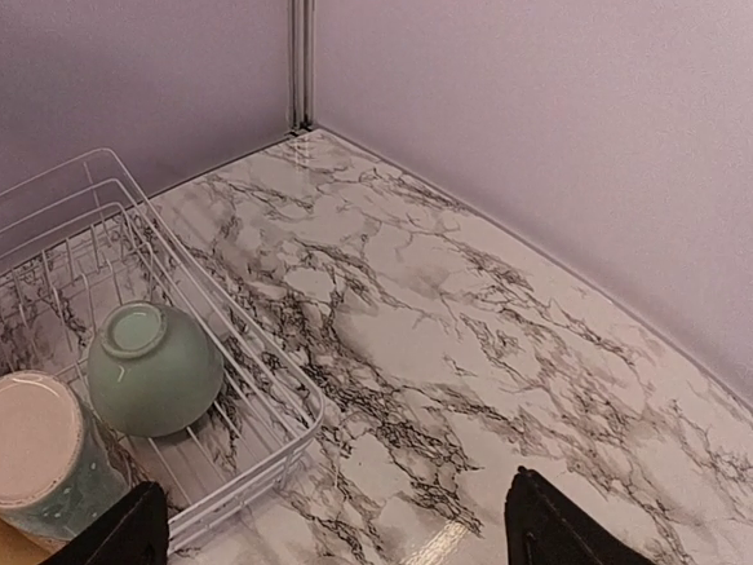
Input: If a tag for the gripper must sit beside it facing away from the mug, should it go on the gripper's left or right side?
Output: right
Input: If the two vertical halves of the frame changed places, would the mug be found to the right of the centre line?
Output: yes
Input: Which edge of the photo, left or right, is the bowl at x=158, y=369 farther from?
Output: right
